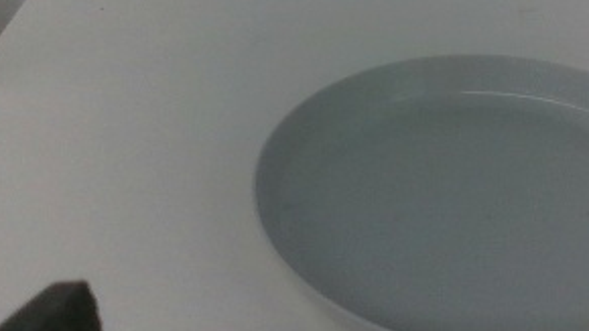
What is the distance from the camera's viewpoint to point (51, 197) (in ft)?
1.307

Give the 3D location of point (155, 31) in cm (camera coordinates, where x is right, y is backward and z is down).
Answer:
(-7.8, -52.0, -7.5)

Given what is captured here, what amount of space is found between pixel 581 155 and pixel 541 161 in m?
0.019

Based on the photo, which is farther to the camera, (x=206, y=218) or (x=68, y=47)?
(x=68, y=47)

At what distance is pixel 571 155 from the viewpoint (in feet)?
1.312

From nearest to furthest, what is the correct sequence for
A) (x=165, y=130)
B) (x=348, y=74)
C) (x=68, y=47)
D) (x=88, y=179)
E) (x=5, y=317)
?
(x=5, y=317) < (x=88, y=179) < (x=165, y=130) < (x=348, y=74) < (x=68, y=47)

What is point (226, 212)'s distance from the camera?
15.11 inches

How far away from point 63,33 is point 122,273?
0.687 feet

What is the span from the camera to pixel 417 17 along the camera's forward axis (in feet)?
1.708

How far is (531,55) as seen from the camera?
47.8 centimetres

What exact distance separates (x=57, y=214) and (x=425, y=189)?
0.499 ft

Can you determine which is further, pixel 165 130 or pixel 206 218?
pixel 165 130

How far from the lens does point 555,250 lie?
35.0cm

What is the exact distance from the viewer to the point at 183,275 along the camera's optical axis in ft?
1.163

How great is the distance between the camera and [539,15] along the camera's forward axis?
51.6 centimetres

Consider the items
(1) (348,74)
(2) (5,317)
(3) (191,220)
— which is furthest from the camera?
(1) (348,74)

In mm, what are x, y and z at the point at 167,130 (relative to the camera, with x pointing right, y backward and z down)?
(-59, -436, -16)

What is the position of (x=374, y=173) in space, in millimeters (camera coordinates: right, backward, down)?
(35, -397, 4)

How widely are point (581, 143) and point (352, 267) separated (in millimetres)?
131

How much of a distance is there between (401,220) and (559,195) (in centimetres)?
6.8

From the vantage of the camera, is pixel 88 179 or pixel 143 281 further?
pixel 88 179

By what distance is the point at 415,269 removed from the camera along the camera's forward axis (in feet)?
1.137

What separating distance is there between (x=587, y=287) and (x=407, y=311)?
6.8 cm
